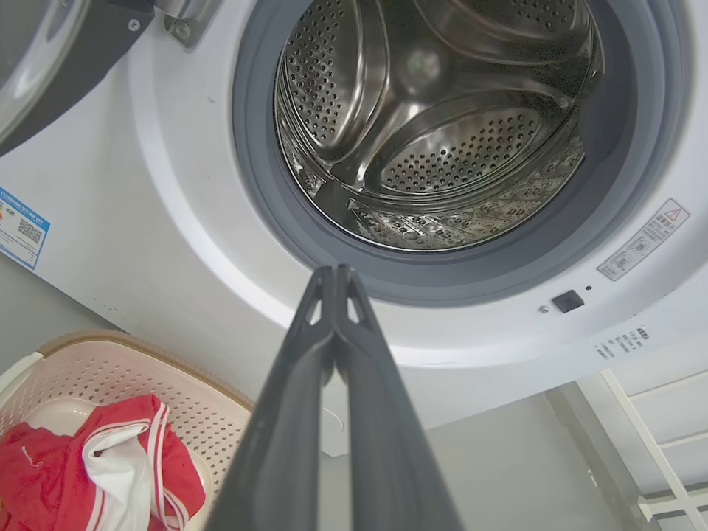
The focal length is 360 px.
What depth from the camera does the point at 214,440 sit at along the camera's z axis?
472 millimetres

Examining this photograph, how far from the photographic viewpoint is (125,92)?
0.938 ft

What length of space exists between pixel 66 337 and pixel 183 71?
27.1 cm

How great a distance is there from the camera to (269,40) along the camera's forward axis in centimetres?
26.6

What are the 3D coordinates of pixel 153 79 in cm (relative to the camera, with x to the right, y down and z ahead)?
(-16.8, -15.6, 29.3)

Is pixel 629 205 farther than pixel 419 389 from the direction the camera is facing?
No

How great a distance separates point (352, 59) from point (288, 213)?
392 mm

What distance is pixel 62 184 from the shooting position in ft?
1.155

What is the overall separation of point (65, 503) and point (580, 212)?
1.768 feet

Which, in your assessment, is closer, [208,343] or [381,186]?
[208,343]

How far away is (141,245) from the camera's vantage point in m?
0.387

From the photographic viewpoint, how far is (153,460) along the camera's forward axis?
379mm

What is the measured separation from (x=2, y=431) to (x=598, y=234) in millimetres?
604

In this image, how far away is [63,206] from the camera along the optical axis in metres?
0.371

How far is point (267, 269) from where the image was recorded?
40.7 cm

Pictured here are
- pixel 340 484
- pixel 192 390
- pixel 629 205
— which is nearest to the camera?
pixel 629 205

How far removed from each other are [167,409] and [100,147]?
0.303 m

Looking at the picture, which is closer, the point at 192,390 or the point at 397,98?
the point at 192,390

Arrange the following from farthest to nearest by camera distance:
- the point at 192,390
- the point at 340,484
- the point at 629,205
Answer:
the point at 340,484
the point at 192,390
the point at 629,205

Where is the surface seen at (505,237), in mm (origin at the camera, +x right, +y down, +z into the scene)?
(167, -30, 408)

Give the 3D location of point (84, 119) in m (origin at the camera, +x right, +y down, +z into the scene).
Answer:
(-0.237, -0.128, 0.304)

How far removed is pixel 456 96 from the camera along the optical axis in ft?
2.053

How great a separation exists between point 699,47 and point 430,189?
513mm
